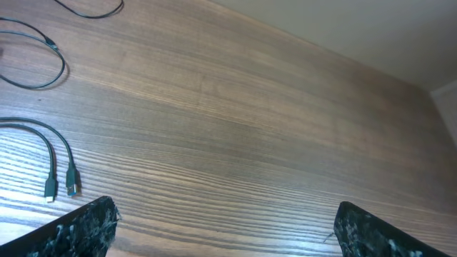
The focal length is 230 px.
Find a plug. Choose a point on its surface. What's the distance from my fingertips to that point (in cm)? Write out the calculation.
Where the fingertips would meet: pixel (226, 211), depth: about 9.5 cm
Plug: pixel (51, 183), depth: about 31.9 cm
Forward = object depth - fingertip depth = 31.9 - 9.5 = 22.4 cm
Right of the fingertips: about -24.5 cm
Down from the fingertips: about 4.1 cm
Distance = sqrt(forward^2 + right^2 + down^2) = sqrt(22.4^2 + (-24.5)^2 + 4.1^2) = 33.4 cm
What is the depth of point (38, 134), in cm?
34.2
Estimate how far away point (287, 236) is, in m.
0.423
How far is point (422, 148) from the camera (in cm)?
73.1
